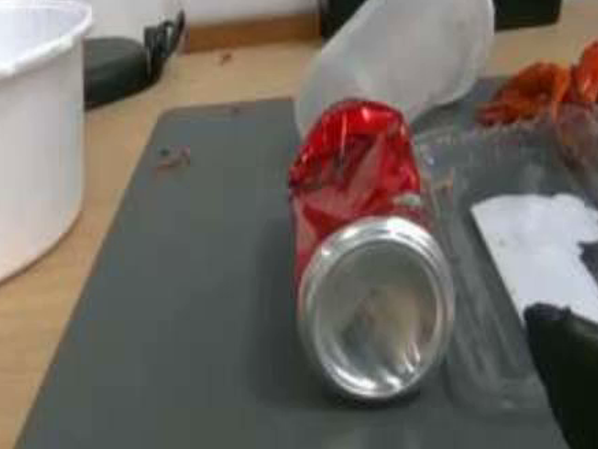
What's the straight distance from the translucent cup @ (397, 30) over to the crushed red can @ (371, 247)?

About 25.0 cm

i need the depth for the translucent cup @ (397, 30)

About 46.3 cm

Is the crushed red can @ (371, 247) nearer than 10 cm to the camera or not?

No

Distance from camera to the surface at (48, 67) minus distance to the surface at (372, 282): what is it?

About 9.5 cm

So how far is the surface at (48, 67) from the surface at (372, 282)?

About 19.7 cm

Say the depth of the surface at (378, 446).

About 23.7 cm

What is the direct line distance between the surface at (378, 446) and the surface at (304, 420)?

About 2.8 cm

